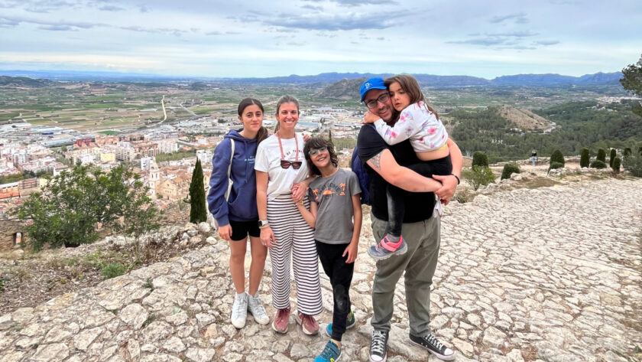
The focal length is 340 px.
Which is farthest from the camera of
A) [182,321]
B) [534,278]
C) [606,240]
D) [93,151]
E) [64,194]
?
[93,151]

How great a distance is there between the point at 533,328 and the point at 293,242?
2505 mm

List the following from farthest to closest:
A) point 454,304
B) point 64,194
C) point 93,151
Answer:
point 93,151, point 64,194, point 454,304

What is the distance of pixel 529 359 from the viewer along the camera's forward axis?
111 inches

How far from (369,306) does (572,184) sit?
43.7 ft

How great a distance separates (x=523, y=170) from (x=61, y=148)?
6384cm

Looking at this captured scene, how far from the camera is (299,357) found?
272cm

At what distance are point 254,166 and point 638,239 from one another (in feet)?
25.6

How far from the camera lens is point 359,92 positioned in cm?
221

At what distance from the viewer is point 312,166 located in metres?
2.56

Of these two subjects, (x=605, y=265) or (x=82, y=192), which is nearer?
(x=605, y=265)

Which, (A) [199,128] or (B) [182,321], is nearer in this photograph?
(B) [182,321]

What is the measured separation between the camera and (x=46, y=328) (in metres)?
2.98

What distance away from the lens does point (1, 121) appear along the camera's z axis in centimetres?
7312

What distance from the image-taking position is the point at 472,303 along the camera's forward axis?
3785 millimetres

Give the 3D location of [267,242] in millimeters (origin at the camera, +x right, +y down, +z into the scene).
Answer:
(-415, 476, 2639)

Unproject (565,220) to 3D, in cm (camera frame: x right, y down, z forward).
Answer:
(579, 92, 811)

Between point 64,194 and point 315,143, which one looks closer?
point 315,143

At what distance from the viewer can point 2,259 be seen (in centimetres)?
614

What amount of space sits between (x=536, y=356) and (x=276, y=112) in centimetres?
291

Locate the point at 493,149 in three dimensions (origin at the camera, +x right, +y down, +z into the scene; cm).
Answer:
(2544, -463, 5062)

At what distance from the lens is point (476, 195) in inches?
423

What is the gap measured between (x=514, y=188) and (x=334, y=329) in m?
12.0
